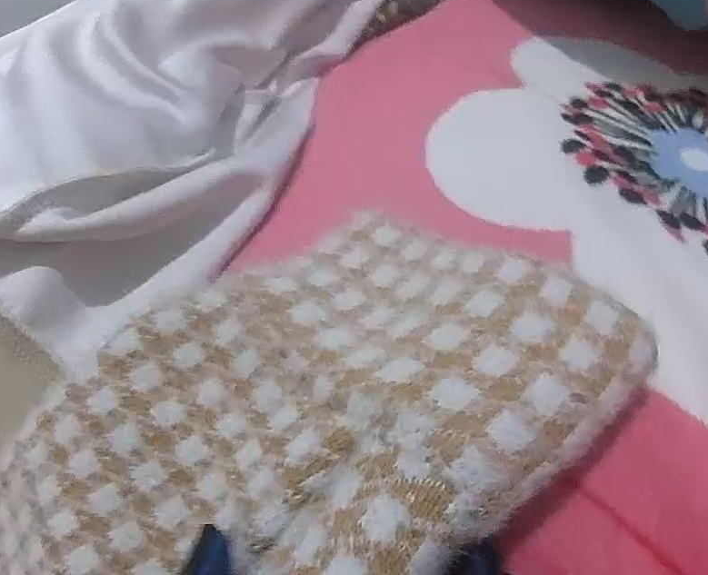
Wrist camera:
### Answer this for the image: the spot at (113, 112) closer to the camera than the spot at (379, 431)?
no

### Compare the depth of the spot at pixel (442, 44) and the spot at pixel (199, 80). Which is farther?
spot at pixel (442, 44)

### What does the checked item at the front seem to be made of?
Soft, fuzzy knitted fabric

### What's the camera depth reading for the spot at pixel (623, 344)? Give it in cm. Leave out the unit.
11.9

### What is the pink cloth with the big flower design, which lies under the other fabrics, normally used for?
It looks like a bedsheet or cover, normally used to cover a bed or other surface.

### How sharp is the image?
Rather soft and slightly blurry

